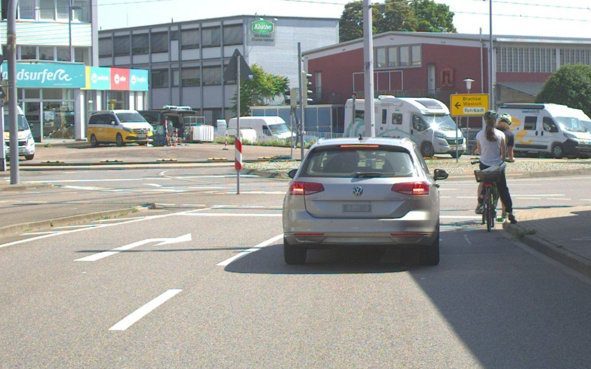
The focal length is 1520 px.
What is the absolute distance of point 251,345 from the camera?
1109 centimetres

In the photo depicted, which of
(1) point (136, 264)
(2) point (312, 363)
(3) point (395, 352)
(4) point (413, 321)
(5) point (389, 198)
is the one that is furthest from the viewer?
(1) point (136, 264)

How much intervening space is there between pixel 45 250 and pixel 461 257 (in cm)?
545

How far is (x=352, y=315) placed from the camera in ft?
42.1

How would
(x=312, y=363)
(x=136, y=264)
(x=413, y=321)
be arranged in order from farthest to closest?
(x=136, y=264) > (x=413, y=321) > (x=312, y=363)

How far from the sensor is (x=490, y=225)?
24.3 meters

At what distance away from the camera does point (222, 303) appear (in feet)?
45.1

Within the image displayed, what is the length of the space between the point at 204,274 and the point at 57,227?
916 centimetres

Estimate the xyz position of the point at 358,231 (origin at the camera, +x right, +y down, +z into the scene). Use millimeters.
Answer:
(684, 511, 16673)

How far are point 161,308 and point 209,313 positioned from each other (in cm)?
56

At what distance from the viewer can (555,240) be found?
792 inches

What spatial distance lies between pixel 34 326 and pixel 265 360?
8.36 feet

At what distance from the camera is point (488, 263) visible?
1781 cm

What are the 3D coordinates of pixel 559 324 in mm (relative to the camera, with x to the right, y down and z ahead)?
(2135, 1127, 12267)

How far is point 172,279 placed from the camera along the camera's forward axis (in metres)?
16.0

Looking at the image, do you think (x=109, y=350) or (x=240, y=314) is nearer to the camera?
(x=109, y=350)

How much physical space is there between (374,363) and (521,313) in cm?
313

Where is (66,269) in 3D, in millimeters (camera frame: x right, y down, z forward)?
(-2567, 950, 17145)

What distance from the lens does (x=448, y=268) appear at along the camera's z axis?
1728 cm

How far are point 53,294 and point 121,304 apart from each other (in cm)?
117

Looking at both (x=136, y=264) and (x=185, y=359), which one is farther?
(x=136, y=264)

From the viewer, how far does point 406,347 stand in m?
10.9

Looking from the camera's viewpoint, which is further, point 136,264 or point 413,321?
point 136,264
